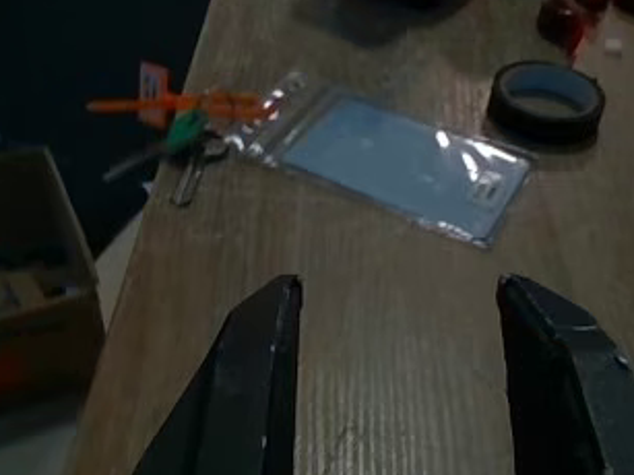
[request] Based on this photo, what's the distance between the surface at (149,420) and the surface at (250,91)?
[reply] The surface at (149,420) and the surface at (250,91) sit about 16.5 cm from each other.
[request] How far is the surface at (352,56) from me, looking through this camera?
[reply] In this image, the depth of the surface at (352,56) is roughly 37.6 cm.
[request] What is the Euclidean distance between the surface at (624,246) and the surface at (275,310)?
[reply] The distance from the surface at (624,246) to the surface at (275,310) is 22.6 cm.
